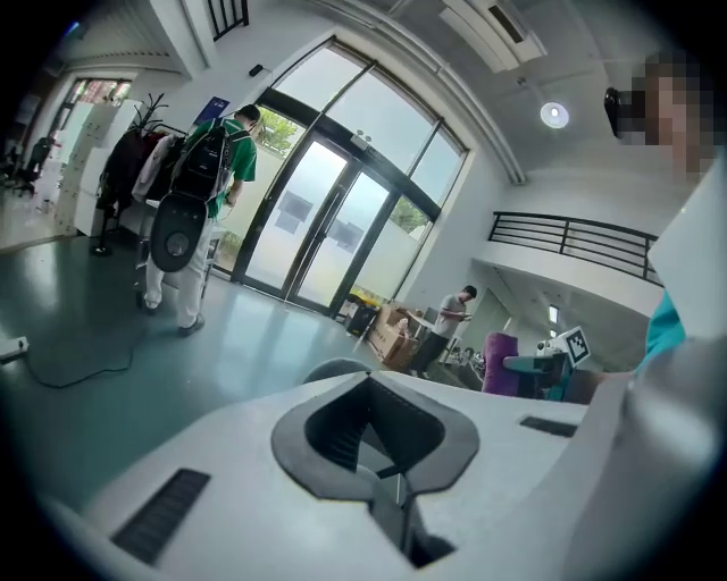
**Would you say the point at [327, 344] sits under 4 meters away from the camera?**
yes

**Out of the point at [385, 224] and the point at [402, 331], which one is the farther away? Use a full sentence.**
Of the point at [385, 224] and the point at [402, 331], the one sitting further away is the point at [385, 224].

**How far is the point at [446, 226] located from the point at [358, 217]? Use a full sentence.**
The straight-line distance between the point at [446, 226] and the point at [358, 217] is 1.62 meters.

**If I drew a straight line from the point at [230, 346] to the point at [277, 263], how long would it be? Use a full sentence.**
The real-world distance between the point at [230, 346] and the point at [277, 263] is approximately 1.45 meters.

**The point at [385, 224] from the point at [327, 344], distance? Use a full sentence.**
In the real scene, the point at [385, 224] and the point at [327, 344] are separated by 2.03 meters, point to point.

